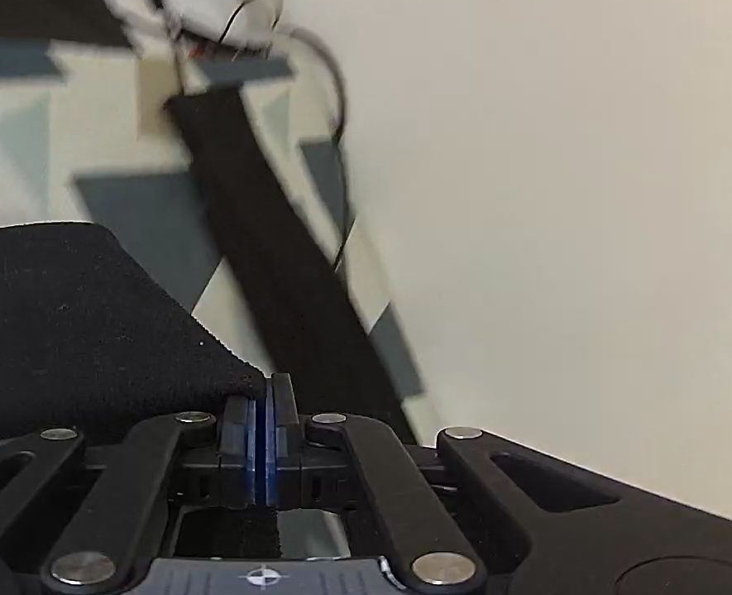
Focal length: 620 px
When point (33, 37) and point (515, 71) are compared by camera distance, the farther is point (515, 71).
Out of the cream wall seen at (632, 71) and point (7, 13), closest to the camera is point (7, 13).
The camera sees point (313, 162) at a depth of 57.6 centimeters.
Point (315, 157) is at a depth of 58.2 centimeters.
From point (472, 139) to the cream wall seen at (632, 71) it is 17.9 centimeters.
